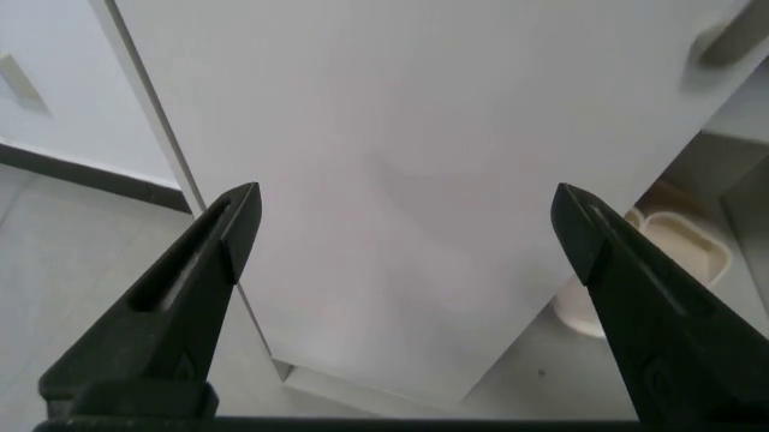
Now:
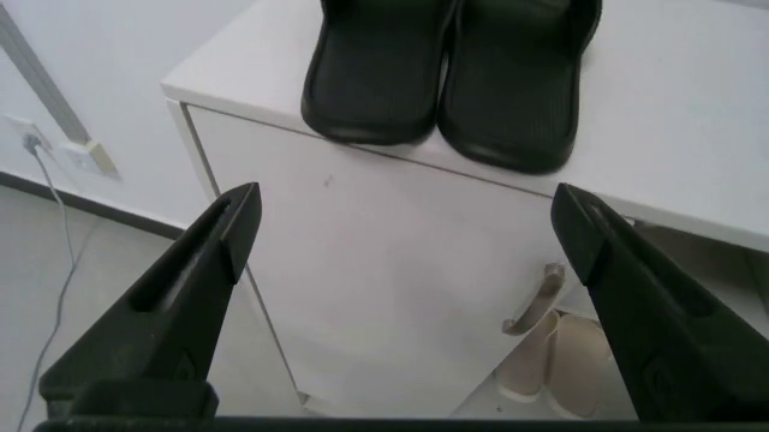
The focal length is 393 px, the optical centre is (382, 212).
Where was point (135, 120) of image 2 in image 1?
[50, 13]
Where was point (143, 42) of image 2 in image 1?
out of view
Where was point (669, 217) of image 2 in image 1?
out of view
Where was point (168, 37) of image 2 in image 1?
out of view
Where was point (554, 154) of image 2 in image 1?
out of view
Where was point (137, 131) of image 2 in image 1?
[57, 32]
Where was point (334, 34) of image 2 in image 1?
out of view
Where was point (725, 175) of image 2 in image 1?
out of view
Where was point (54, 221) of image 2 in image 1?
out of view
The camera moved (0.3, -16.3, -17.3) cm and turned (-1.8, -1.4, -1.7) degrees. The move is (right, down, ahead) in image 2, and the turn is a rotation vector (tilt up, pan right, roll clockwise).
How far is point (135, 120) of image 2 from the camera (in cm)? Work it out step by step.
In image 1: (50, 13)
Lens distortion: small
Corrected for the turn = (50, 13) rotated by (1.8, 1.4, 1.7) degrees = (67, -8)
Disparity in y = -8 - 120 = -128 px
Pixels from centre = -8 - 212 = -220 px
Depth = (focal length × move down - pixels from centre × move ahead) / disparity = (393 × (-16.3) - (-220) × (-17.3)) / (-128) = (-6405.9 - 3806) / (-128) = -10211.9 / (-128) = 79.8 cm
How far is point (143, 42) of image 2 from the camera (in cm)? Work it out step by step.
In image 1: out of view, so can't triangulate
Estimated depth ≈ 64.7 cm
